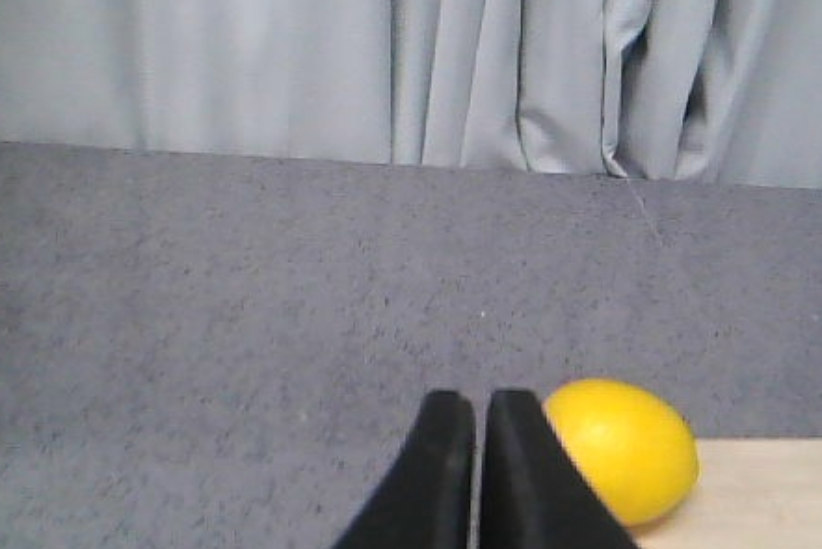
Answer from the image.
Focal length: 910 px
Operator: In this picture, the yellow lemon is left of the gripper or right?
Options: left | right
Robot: right
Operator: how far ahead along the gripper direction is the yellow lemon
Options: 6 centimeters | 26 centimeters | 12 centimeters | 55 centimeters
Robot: 26 centimeters
